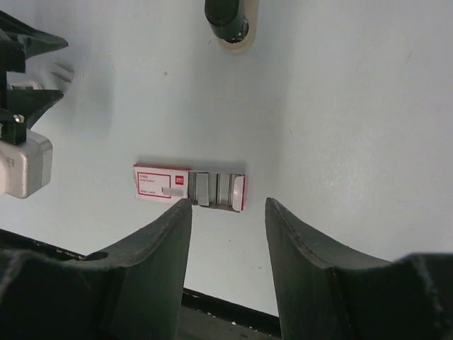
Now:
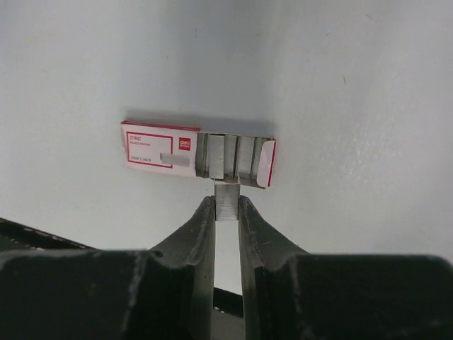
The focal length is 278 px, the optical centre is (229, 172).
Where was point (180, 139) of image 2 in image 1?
[176, 177]
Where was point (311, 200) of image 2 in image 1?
hidden
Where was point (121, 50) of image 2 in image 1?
[134, 114]
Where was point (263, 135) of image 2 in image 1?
[237, 172]
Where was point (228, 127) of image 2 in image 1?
[211, 166]
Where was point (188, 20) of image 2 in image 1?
[180, 93]
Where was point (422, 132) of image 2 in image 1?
[350, 166]
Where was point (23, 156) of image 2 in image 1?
[60, 192]
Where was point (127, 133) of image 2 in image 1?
[138, 173]
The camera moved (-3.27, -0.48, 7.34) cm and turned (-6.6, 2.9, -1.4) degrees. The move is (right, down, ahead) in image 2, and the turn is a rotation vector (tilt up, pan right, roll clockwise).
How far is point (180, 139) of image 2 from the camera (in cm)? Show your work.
In image 1: (176, 177)
Lens distortion: small
Corrected for the turn = (176, 177) rotated by (6.6, -2.9, 1.4) degrees = (161, 143)
Shift in x = 161 - 180 = -19 px
Pixels from centre = 161 - 229 = -68 px
Depth = (focal length · move right - pixels from centre · move ahead) / shift = (278 · (-3.27) - (-68) · 7.34) / (-19) = (-909.06 - (-499.12)) / (-19) = -409.94 / (-19) = 21.6 cm
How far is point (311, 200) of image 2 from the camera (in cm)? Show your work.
In image 1: hidden, so can't triangulate
Depth ≈ 22.3 cm
